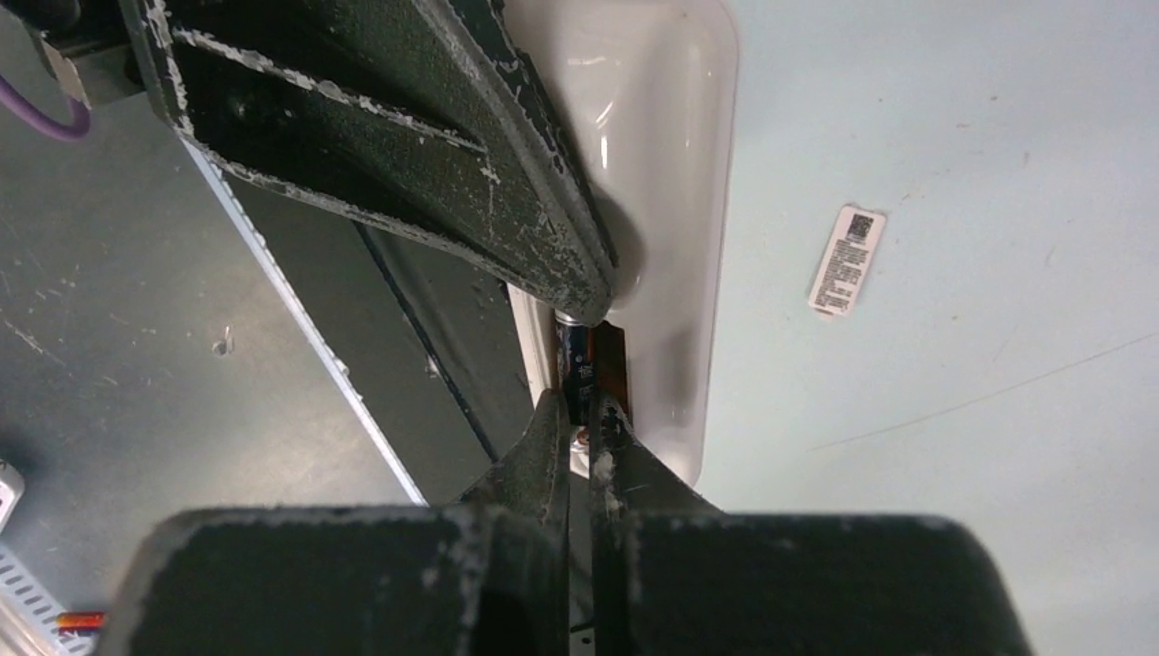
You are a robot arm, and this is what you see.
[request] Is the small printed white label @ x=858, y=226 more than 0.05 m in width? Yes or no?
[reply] no
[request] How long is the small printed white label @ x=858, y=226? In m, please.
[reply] About 0.06 m.
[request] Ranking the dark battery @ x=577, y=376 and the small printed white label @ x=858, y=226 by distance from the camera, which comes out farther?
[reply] The small printed white label is more distant.
